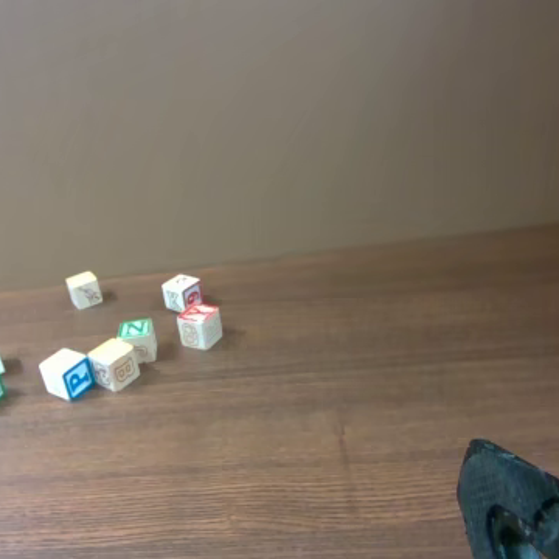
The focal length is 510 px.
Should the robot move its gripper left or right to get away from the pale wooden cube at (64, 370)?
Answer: Right
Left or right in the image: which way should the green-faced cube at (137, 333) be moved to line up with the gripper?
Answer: Right
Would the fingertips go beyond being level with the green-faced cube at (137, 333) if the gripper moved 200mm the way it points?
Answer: No
